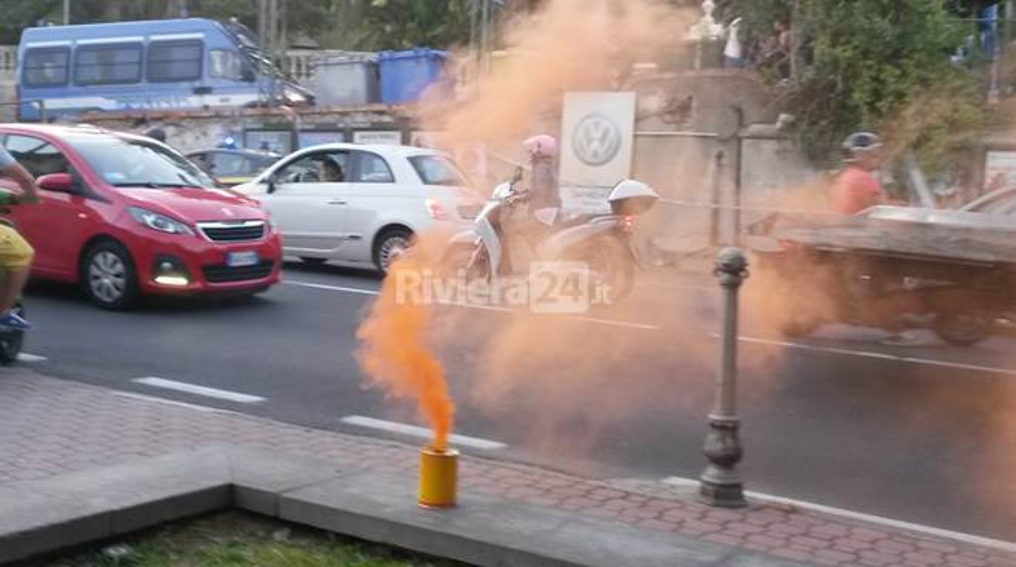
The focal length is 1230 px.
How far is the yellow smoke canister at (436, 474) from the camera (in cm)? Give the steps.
Edges: (439, 450), (439, 507)
Physical size ≈ 23.9 cm
Apparent size = 507 - 450 = 57 px
Depth = focal length * physical size / apparent size = 1230 * 23.9 / 57 = 515.7 cm
